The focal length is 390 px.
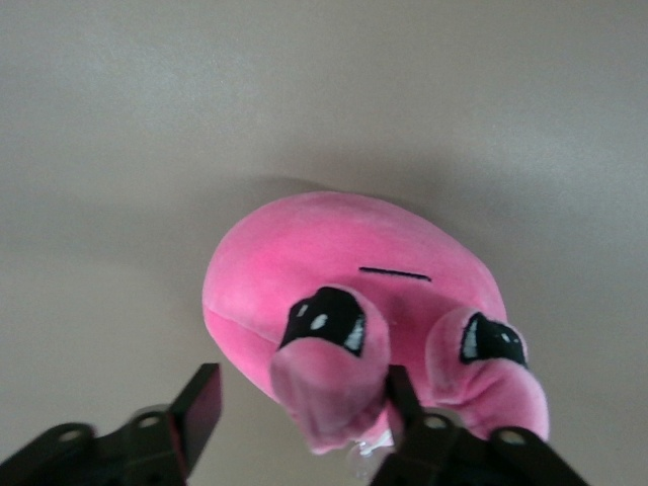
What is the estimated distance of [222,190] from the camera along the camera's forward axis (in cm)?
28.9

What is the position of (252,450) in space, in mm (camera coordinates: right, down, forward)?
(-69, 187, 359)

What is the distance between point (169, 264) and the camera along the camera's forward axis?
304 millimetres

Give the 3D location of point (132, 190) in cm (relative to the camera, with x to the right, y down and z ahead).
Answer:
(-14.3, -4.1, 28.7)

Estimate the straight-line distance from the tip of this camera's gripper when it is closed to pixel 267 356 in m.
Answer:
0.042

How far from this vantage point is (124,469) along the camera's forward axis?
9.1 centimetres

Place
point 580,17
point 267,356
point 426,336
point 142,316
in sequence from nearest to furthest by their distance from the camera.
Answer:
point 426,336 → point 267,356 → point 580,17 → point 142,316

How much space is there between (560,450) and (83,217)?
46.8 centimetres

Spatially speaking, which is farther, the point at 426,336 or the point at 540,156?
the point at 540,156

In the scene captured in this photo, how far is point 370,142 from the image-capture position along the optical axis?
0.929 ft

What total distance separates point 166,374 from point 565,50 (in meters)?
0.394

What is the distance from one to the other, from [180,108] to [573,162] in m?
0.290

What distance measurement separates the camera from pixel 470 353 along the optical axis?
15.4cm

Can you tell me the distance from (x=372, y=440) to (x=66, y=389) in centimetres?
27.7

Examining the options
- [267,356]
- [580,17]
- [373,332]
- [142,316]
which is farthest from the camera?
[142,316]

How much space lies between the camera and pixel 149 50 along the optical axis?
0.853ft

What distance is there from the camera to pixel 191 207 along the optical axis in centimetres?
29.2

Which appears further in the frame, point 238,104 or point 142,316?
point 142,316

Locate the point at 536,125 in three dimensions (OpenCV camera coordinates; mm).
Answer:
(152, -89, 284)

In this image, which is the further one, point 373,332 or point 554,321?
point 554,321

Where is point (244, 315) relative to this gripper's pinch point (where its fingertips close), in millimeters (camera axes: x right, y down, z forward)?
(-32, -27, 38)

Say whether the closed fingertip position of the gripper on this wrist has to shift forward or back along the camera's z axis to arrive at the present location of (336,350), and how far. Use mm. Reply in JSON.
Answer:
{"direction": "back", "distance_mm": 22}

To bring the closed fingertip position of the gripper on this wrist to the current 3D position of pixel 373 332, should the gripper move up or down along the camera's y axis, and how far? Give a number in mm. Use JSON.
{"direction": "up", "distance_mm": 30}

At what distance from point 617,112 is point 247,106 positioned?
0.267 meters

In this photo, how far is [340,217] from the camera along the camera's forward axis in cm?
20.5

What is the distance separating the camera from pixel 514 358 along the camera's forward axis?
5.97 inches

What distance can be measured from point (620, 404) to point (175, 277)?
0.412 meters
